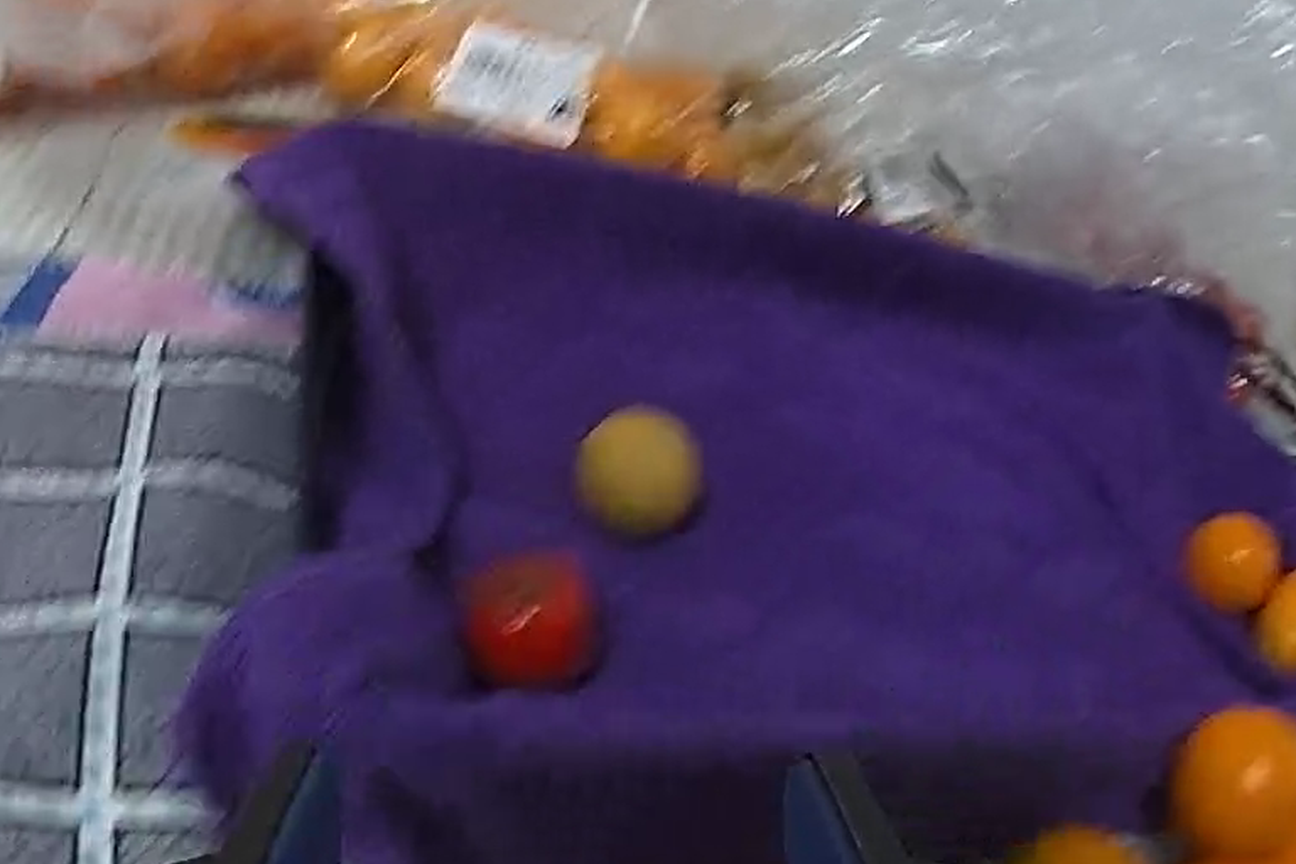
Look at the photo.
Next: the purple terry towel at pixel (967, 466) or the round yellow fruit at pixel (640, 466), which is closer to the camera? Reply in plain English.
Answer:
For the purple terry towel at pixel (967, 466) versus the round yellow fruit at pixel (640, 466), closer to the camera is the round yellow fruit.
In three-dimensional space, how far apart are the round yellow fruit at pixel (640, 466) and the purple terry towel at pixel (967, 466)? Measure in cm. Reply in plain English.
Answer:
The actual distance between the round yellow fruit at pixel (640, 466) and the purple terry towel at pixel (967, 466) is close to 13.2 cm.
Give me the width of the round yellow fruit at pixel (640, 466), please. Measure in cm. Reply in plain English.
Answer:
Side to side, the width of the round yellow fruit at pixel (640, 466) is about 2.7 cm.
